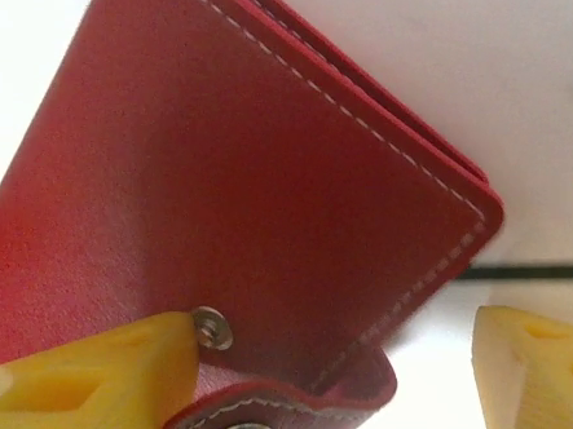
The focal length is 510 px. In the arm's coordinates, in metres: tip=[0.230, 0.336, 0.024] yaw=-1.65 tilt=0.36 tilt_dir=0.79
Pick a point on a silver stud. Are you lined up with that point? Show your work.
Silver stud: at (212, 328)
Where the gripper would land: (334, 338)
Error right in the picture ≈ -0.021 m
Error up in the picture ≈ 0.002 m
Picture right, in the arm's axes = (cos(yaw), sin(yaw)) = (cos(-1.65), sin(-1.65)) = (-0.079, -0.997)
Picture up, in the arm's axes = (-sin(yaw), cos(yaw)) = (0.997, -0.079)
Move = error right × picture right + error up × picture up = -0.021 × (-0.079, -0.997) + 0.002 × (0.997, -0.079) = (0.004, 0.021) m
Goal = tip + move = (0.230, 0.336) + (0.004, 0.021) = (0.234, 0.357) m
Distance to move = √(0.004² + 0.021²) = 0.021 m
Lined up (within 0.02 m)? 0.021 ≥ 0.02, so no
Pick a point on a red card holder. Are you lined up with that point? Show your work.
Red card holder: at (212, 160)
Where the gripper would land: (334, 338)
Error right in the picture ≈ -0.018 m
Error up in the picture ≈ 0.035 m
Picture right, in the arm's axes = (cos(yaw), sin(yaw)) = (cos(-1.65), sin(-1.65)) = (-0.079, -0.997)
Picture up, in the arm's axes = (-sin(yaw), cos(yaw)) = (0.997, -0.079)
Move = error right × picture right + error up × picture up = -0.018 × (-0.079, -0.997) + 0.035 × (0.997, -0.079) = (0.036, 0.015) m
Goal = tip + move = (0.230, 0.336) + (0.036, 0.015) = (0.266, 0.351) m
Distance to move = √(0.036² + 0.015²) = 0.039 m
Lined up (within 0.02 m)? 0.039 ≥ 0.02, so no
